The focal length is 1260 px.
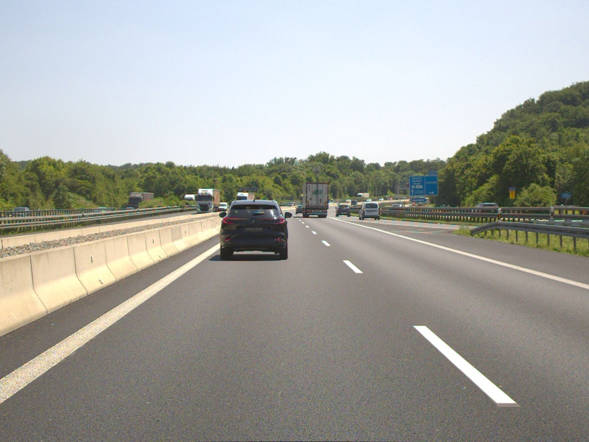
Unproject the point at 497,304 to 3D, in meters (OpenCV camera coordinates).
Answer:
(3.04, 1.24, 18.90)

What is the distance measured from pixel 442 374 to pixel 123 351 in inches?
140

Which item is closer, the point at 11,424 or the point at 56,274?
the point at 11,424

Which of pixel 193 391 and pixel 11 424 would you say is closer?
pixel 11 424

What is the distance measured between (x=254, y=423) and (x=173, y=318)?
25.9ft

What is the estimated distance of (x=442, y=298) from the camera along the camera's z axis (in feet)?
64.7

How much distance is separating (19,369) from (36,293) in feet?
16.4

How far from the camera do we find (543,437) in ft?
26.8

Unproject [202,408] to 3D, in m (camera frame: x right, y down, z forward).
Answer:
(-0.68, 1.37, 9.28)

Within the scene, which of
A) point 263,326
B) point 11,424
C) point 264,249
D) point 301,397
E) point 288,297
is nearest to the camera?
point 11,424

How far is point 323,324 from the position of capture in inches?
616

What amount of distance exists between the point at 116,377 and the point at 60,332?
13.5 feet

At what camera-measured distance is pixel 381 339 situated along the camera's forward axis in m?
14.0

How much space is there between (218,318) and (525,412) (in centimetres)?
783

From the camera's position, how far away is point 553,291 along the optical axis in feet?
70.5

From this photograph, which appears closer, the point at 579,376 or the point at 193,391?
the point at 193,391

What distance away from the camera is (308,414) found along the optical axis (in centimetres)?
906

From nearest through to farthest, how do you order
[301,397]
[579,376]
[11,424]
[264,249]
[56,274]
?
[11,424]
[301,397]
[579,376]
[56,274]
[264,249]

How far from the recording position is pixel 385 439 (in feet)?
26.8

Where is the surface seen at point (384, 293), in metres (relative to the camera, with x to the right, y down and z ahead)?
(1.49, 1.20, 20.88)

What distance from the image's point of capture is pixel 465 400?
31.5 feet

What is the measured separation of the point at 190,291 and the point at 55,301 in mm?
4570

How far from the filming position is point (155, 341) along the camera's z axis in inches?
537
